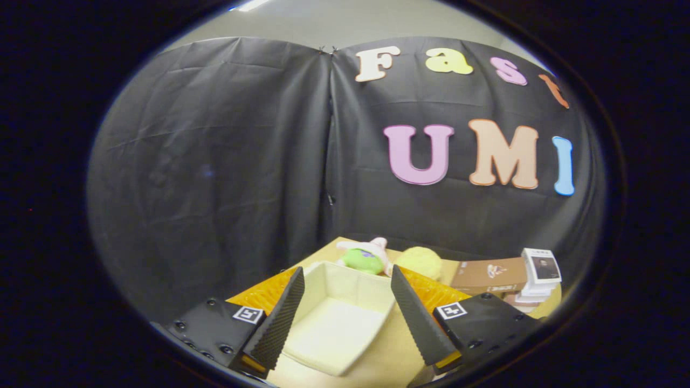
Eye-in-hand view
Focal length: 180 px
[INFO] the surface at (459, 220) range from camera: 0.680 m
[INFO] the surface at (332, 100) z-depth: 0.800 m
[INFO] the surface at (351, 300)/the surface at (387, 73) closer to camera: The surface at (351, 300)
[INFO] the surface at (398, 193) observed depth: 0.808 m
[INFO] closest to lens, the surface at (303, 133) or the surface at (254, 151): The surface at (254, 151)
[INFO] the surface at (332, 100) to the surface at (387, 73) straight line: 0.354 m
[INFO] distance from the surface at (254, 151) to the surface at (398, 193): 0.663 m
